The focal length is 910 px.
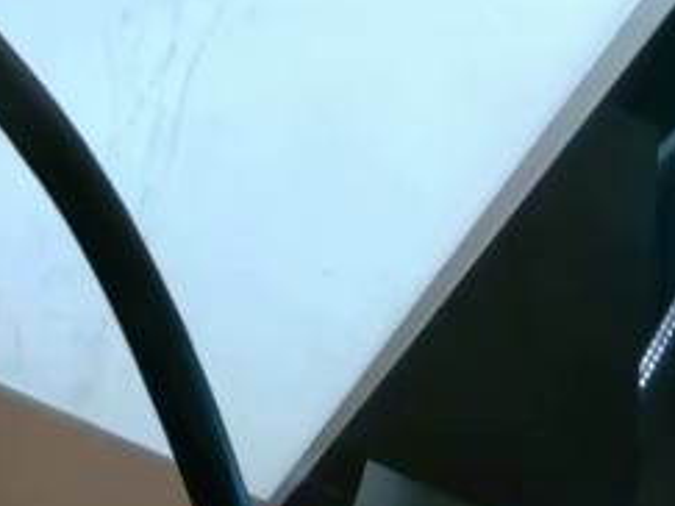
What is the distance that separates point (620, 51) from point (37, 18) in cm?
34.3

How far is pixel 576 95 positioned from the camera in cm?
49.2

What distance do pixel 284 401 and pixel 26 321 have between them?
26.9 centimetres

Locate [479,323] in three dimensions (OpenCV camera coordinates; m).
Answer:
(0.124, 0.064, 0.825)

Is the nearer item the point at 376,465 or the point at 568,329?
the point at 568,329

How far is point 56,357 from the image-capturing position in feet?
2.970

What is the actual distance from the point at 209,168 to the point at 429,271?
0.168 m

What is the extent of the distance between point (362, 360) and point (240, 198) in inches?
7.60

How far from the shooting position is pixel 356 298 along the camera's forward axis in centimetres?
68.4

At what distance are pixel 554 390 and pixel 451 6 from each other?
51.0 centimetres

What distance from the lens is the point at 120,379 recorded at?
0.901 meters

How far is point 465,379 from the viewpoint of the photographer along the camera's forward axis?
870 millimetres

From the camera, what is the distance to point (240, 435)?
0.918m

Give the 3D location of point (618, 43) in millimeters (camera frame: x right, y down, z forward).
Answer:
(137, -104, 462)

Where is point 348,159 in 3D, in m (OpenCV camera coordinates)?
(0.005, -0.058, 0.573)

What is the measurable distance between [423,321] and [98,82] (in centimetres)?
29.2

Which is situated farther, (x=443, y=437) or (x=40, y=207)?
(x=443, y=437)

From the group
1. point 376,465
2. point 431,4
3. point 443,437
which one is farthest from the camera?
point 376,465

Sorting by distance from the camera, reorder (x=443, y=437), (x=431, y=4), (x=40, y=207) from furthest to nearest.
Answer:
(x=443, y=437), (x=40, y=207), (x=431, y=4)

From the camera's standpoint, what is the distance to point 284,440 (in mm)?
901

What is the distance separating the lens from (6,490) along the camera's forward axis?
0.921m

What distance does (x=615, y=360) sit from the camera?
2.834 ft
